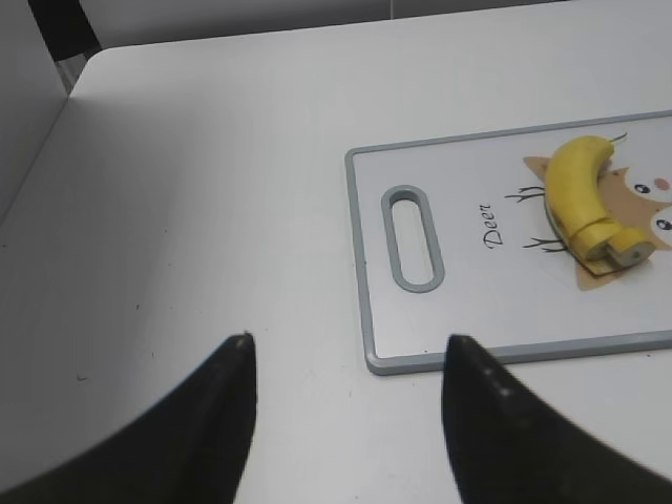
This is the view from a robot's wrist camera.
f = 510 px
Query: Need the closer of the spot at [599, 296] and the spot at [215, 460] to the camera.
Result: The spot at [215, 460]
Query: The board at [504, 327] to the spot at [141, 243], how far?
Result: About 29.9 centimeters
Query: What's the camera's distance to the board at [504, 327]?
Result: About 36.0 centimeters
